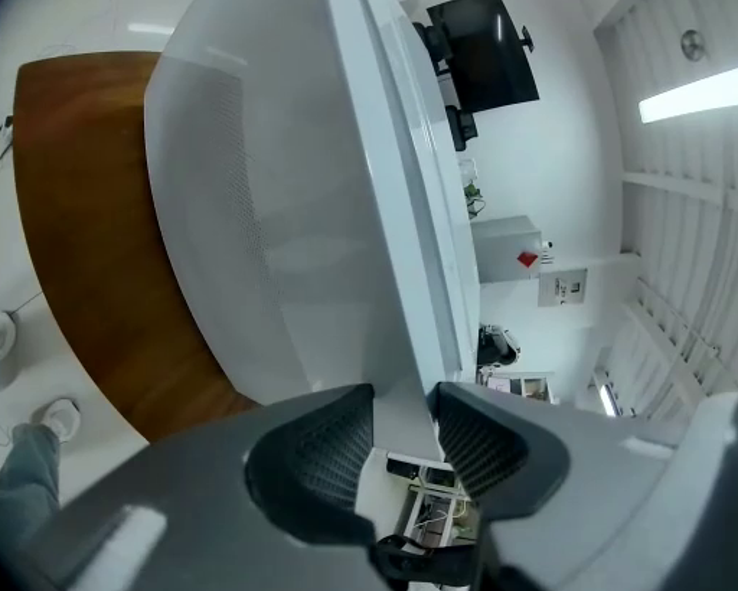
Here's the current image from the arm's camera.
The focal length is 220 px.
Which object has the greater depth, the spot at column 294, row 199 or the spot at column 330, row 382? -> spot at column 330, row 382
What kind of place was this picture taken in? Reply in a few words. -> A white indoor room
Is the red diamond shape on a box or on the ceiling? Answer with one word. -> Box
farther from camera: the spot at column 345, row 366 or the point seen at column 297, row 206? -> spot at column 345, row 366
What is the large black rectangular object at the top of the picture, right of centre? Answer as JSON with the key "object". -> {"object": "flat screen"}
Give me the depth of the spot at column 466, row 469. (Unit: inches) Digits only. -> 2.9
